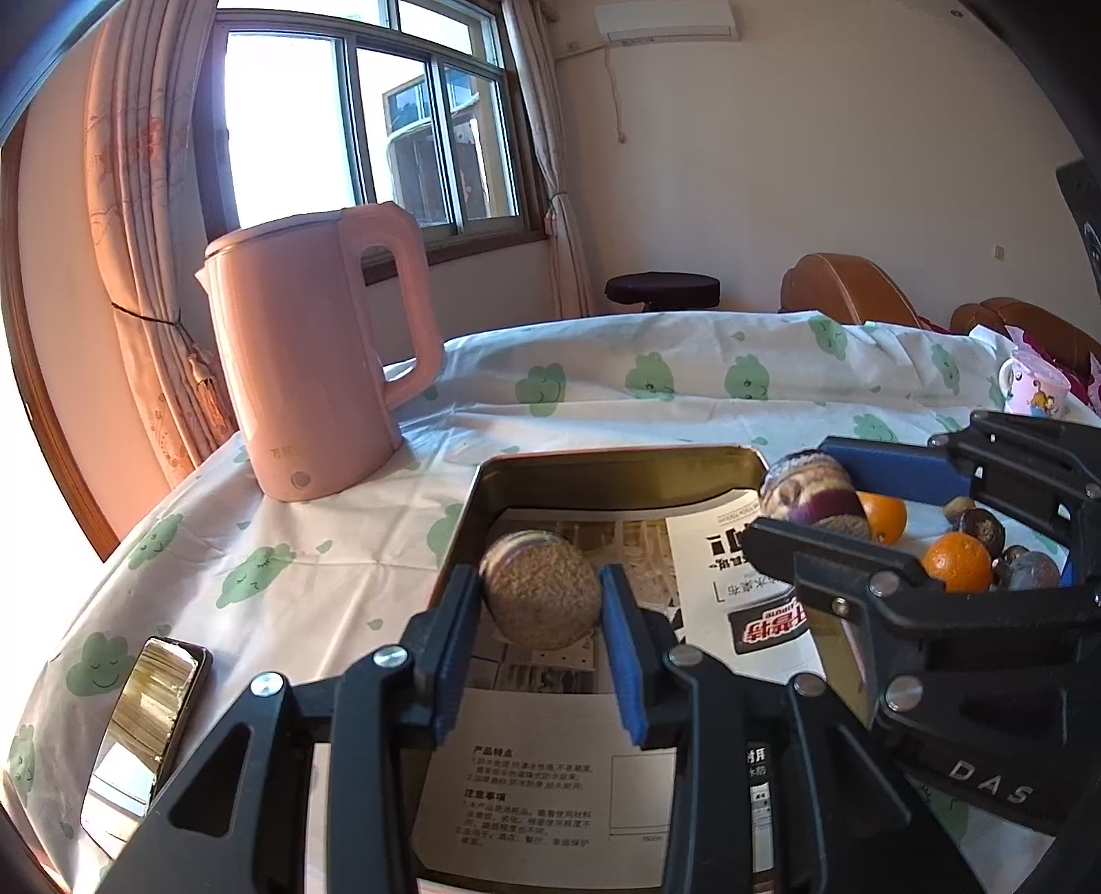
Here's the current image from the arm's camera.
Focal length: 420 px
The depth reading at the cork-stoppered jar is 10.7cm.
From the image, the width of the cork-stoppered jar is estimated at 3.1cm.
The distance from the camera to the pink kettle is 26.7cm.
